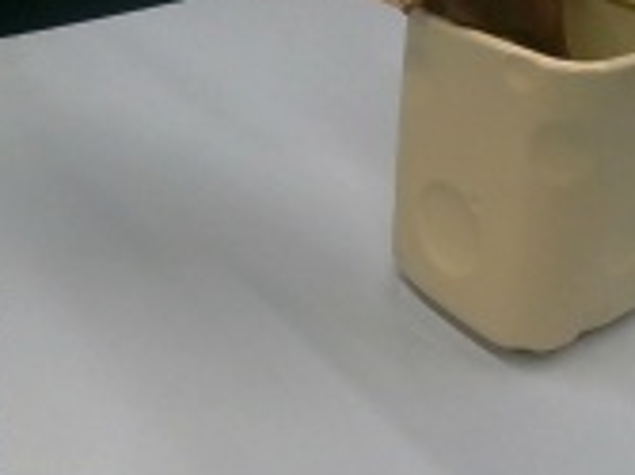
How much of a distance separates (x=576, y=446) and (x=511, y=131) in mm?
99

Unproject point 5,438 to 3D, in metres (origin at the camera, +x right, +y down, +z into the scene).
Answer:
(-0.098, 0.064, 0.258)

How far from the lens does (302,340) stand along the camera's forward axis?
0.977 ft

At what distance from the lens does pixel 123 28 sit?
568 millimetres

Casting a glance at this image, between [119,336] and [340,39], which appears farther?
[340,39]

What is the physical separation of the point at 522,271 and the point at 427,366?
0.049 m

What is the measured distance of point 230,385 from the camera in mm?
278

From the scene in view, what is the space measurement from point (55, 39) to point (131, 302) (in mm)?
299

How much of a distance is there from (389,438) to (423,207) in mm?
82

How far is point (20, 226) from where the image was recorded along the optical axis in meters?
0.361

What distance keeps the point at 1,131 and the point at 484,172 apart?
284 mm

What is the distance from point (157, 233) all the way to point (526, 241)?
0.545 ft

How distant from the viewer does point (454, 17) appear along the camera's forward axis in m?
0.256

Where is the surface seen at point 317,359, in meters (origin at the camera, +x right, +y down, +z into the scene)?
(0.000, 0.043, 0.290)

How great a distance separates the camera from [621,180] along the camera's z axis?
0.253 meters

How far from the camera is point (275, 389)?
0.277 meters

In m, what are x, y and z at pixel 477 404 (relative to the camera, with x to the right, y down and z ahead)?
(0.052, 0.055, 0.271)

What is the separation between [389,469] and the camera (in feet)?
0.813

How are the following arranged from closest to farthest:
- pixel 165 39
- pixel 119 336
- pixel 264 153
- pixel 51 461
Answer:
pixel 51 461, pixel 119 336, pixel 264 153, pixel 165 39

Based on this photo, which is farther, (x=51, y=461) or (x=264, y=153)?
(x=264, y=153)

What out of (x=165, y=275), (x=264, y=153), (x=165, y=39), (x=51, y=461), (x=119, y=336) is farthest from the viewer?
(x=165, y=39)

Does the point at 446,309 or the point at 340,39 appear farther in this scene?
the point at 340,39

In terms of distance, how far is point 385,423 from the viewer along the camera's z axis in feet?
0.864
